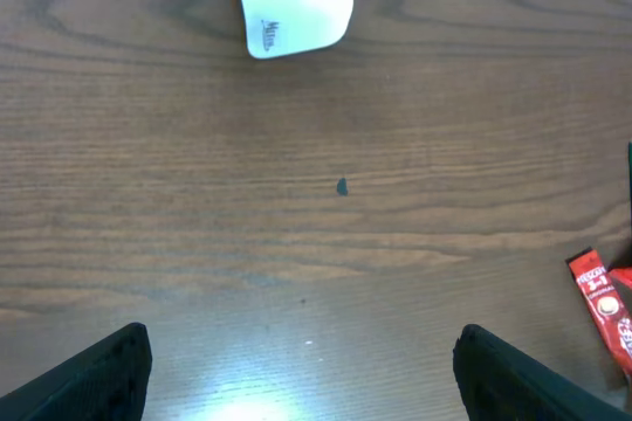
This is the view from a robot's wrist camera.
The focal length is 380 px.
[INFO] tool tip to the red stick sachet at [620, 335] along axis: 7.8 inches
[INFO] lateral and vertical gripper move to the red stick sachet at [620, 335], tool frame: Right: 11.9 inches, down: 7.4 inches
